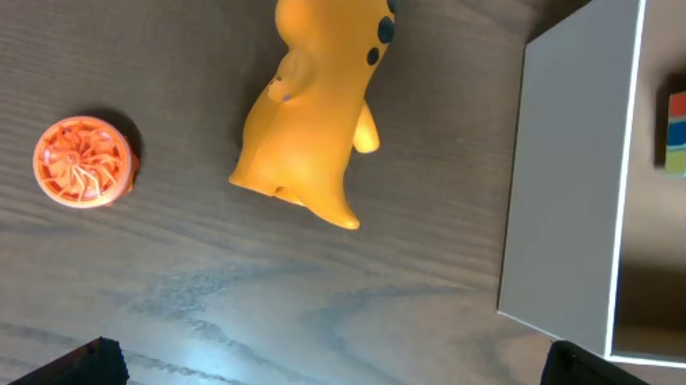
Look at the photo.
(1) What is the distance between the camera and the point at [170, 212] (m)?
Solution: 0.27
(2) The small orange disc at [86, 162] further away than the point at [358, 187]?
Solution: No.
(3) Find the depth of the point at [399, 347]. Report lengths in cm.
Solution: 29
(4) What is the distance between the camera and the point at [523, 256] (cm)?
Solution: 28
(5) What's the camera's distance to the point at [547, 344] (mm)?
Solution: 307
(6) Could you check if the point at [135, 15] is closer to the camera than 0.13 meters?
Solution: No.
